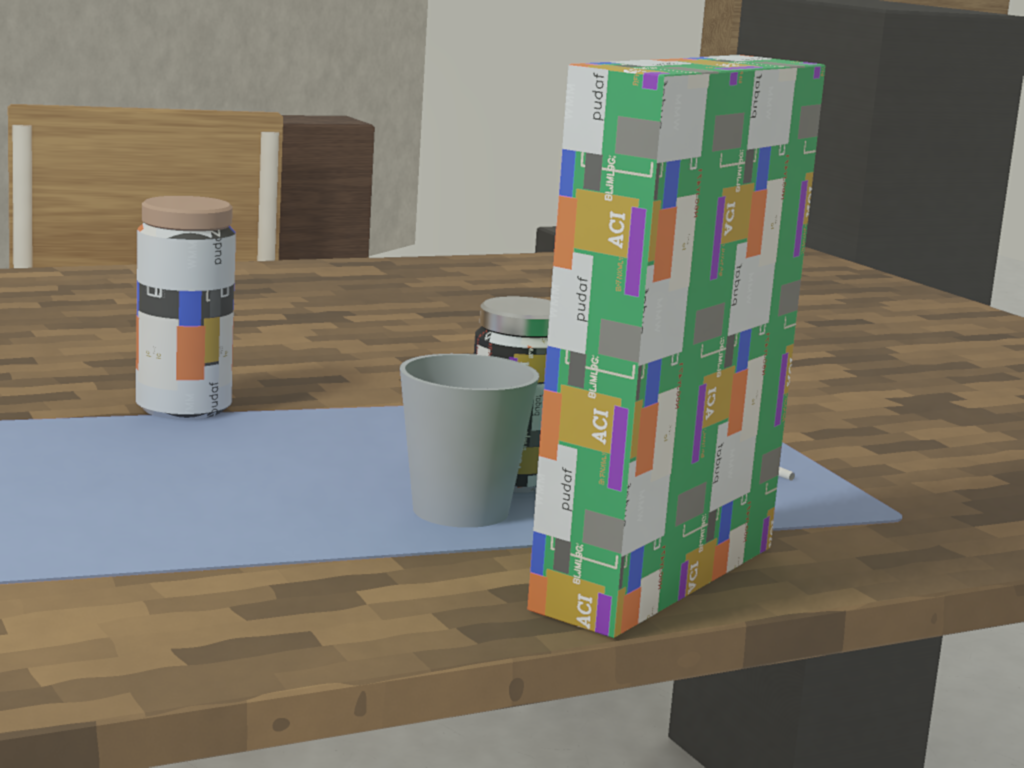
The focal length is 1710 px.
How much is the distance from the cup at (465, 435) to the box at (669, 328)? 18.9 centimetres
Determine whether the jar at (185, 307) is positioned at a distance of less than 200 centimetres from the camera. yes
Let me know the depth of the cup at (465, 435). 101.9 centimetres
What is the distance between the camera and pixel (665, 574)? 93.0 centimetres
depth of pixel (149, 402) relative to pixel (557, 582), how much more 30.7 centimetres
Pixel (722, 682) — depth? 243.2 centimetres
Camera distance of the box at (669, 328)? 87.6 centimetres
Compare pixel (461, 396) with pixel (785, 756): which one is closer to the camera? pixel (461, 396)
